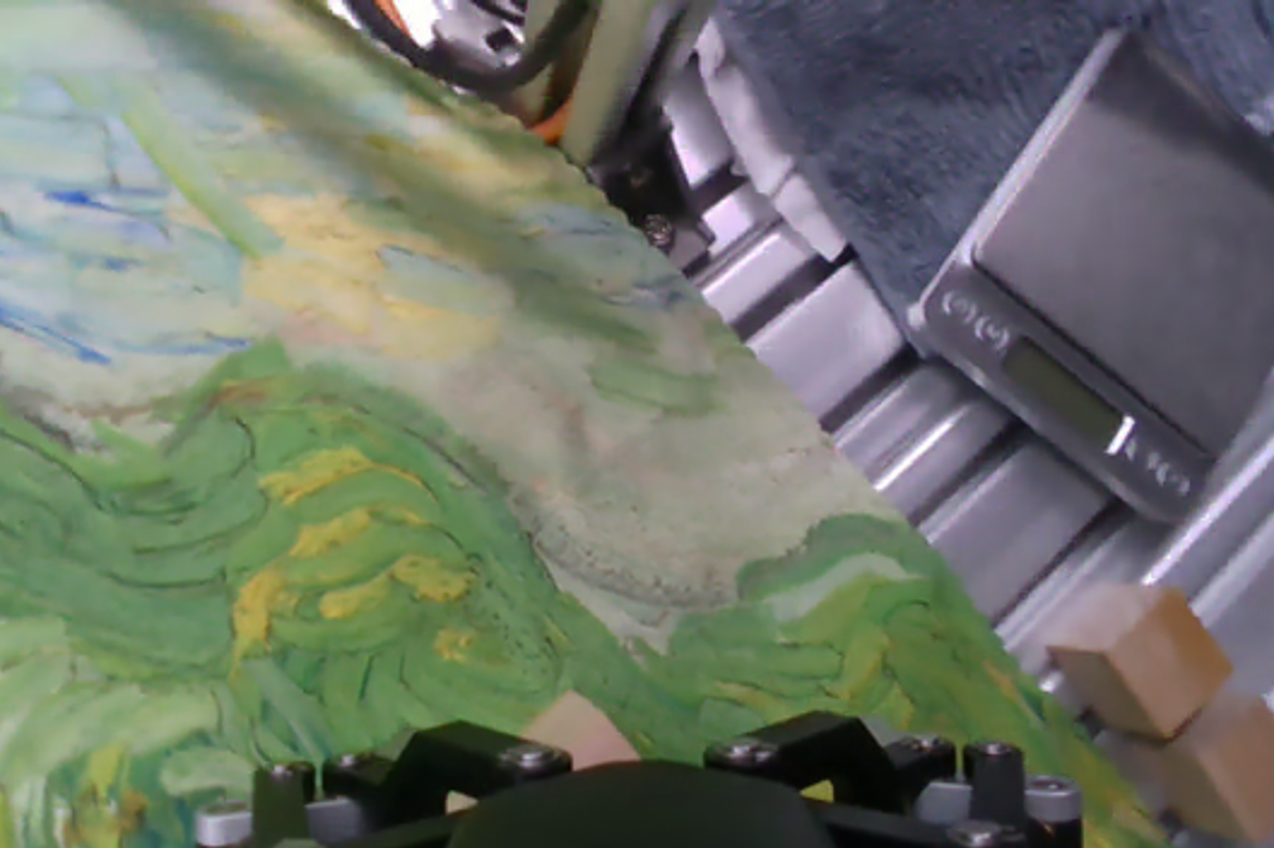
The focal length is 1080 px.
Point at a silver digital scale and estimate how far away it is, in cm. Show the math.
Location: (1140, 268)
Edge pixels: (1004, 178), (1272, 367)
Apparent size = √((1272 - 1004)² + (367 - 178)²) = 328 px
Physical size ≈ 10.3 cm
Depth = focal length × physical size / apparent size = 1080 × 10.3 / 328 = 33.9 cm
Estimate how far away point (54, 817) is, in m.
0.273
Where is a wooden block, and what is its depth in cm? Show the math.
Location: (1135, 649)
Edge pixels: (1091, 705), (1188, 608)
Apparent size = √((1188 - 1091)² + (705 - 608)²) = 137 px
Physical size ≈ 4.0 cm
Depth = focal length × physical size / apparent size = 1080 × 4.0 / 137 = 31.5 cm
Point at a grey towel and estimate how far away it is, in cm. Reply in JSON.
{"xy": [909, 85], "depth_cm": 33.4}
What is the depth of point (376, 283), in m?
0.299
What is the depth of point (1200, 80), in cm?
34.8
